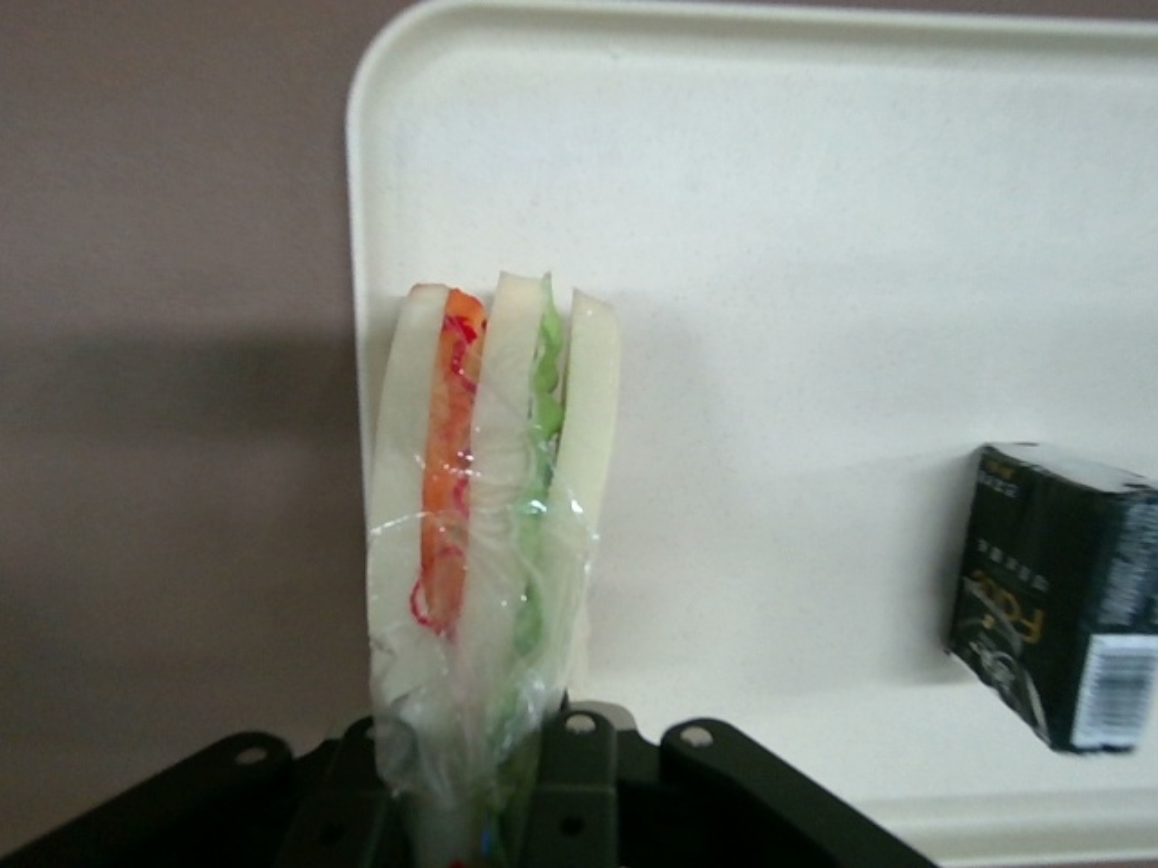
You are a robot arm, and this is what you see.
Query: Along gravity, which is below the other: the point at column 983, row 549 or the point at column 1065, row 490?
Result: the point at column 983, row 549
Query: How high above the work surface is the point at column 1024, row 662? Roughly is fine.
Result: 5 cm
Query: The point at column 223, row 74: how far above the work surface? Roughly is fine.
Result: 0 cm
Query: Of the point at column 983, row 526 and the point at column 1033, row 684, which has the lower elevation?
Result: the point at column 983, row 526
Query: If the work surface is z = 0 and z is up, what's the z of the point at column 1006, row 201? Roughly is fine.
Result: 0 cm
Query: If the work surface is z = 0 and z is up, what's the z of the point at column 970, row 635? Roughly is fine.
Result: 2 cm
